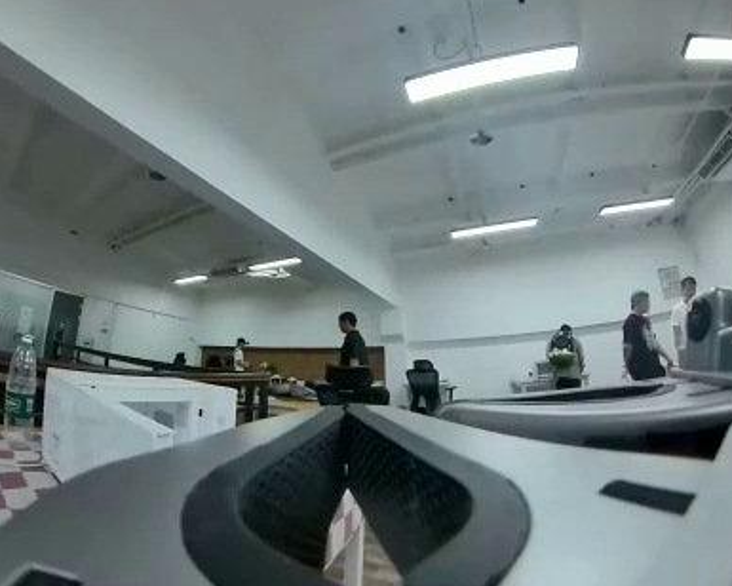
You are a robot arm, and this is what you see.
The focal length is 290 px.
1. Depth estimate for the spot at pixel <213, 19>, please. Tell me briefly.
The spot at pixel <213, 19> appears at a camera distance of 140.1cm.
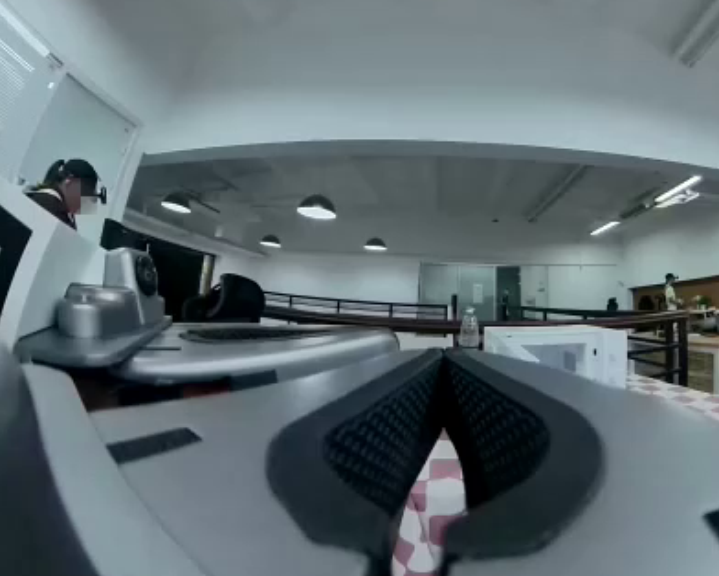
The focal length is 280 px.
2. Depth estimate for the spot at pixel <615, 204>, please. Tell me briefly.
The spot at pixel <615, 204> appears at a camera distance of 375.9cm.
